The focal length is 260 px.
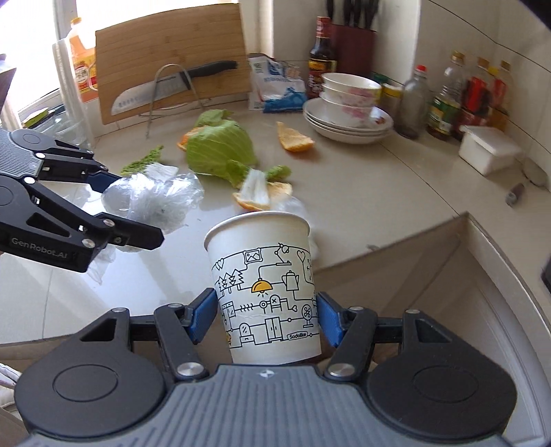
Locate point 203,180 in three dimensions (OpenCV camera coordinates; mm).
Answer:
(-98, -85, 376)

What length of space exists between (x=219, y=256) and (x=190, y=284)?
14.1cm

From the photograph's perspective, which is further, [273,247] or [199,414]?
[273,247]

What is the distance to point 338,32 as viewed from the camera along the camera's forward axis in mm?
467

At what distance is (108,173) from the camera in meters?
0.175

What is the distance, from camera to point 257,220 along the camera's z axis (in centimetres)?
12.7

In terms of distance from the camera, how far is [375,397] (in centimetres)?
4.4

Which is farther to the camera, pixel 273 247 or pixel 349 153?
pixel 349 153

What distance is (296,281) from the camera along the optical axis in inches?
4.83

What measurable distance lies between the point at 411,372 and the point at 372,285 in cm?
52.3

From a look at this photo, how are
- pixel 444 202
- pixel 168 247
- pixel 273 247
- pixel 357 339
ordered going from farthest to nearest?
pixel 444 202 > pixel 168 247 > pixel 273 247 > pixel 357 339

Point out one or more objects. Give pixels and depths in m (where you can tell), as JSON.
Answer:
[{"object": "wire rack", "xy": [154, 94]}, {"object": "bag", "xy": [162, 196], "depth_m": 0.168}, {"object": "cup", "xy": [265, 261], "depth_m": 0.122}]

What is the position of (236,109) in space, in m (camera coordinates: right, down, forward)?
(-0.078, -0.316, 0.583)

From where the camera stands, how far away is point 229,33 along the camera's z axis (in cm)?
45.7

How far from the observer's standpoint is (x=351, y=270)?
0.291 meters

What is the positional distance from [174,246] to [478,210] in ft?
1.573

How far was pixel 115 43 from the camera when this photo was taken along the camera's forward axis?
381 millimetres
